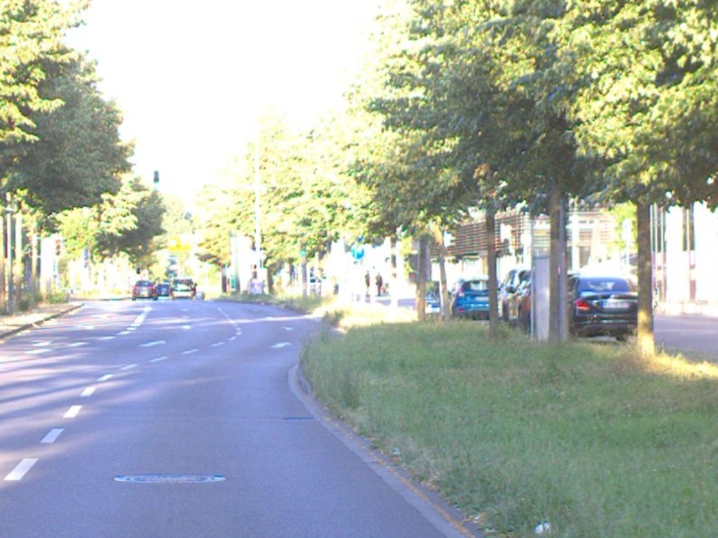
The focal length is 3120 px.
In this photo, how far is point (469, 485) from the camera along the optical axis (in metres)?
22.3

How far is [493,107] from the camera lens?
41546 mm

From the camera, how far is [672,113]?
33.2 metres

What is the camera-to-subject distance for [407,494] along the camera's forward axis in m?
23.5

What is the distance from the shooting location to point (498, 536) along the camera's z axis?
19.1 metres

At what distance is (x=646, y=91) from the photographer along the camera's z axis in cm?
3116

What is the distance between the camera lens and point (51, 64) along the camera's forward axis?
224ft
